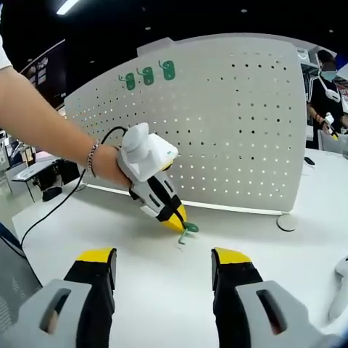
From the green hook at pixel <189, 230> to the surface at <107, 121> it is 35.2 cm.
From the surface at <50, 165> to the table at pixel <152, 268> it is 74.5 cm.
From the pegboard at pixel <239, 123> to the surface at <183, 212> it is 20.2 cm.
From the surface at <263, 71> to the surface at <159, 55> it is 21.4 cm.
